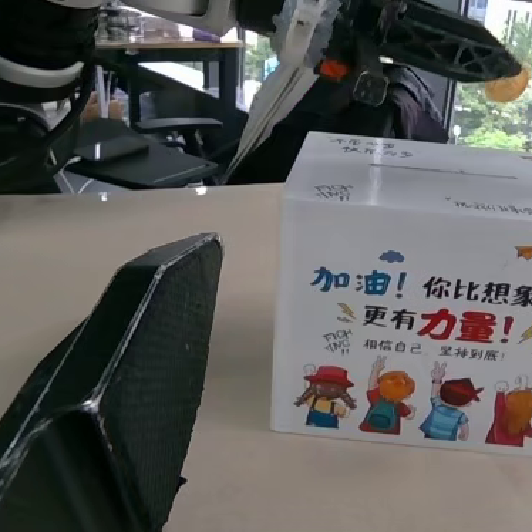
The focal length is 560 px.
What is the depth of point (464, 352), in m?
0.277
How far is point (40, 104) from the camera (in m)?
0.308
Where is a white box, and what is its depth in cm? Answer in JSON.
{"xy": [427, 295], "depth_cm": 27.2}
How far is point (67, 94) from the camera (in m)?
0.315
